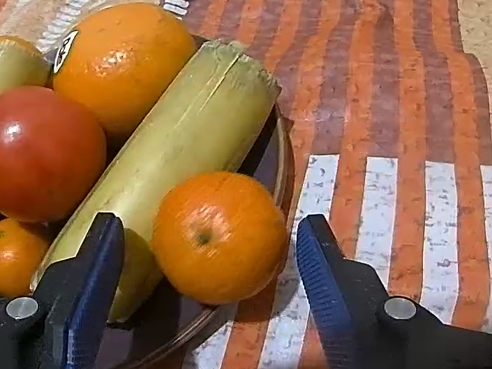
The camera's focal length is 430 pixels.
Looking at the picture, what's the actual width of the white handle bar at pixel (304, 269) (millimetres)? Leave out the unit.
not visible
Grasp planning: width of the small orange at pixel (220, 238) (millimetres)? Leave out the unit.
35
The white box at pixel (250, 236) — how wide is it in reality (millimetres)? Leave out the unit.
no white box in view
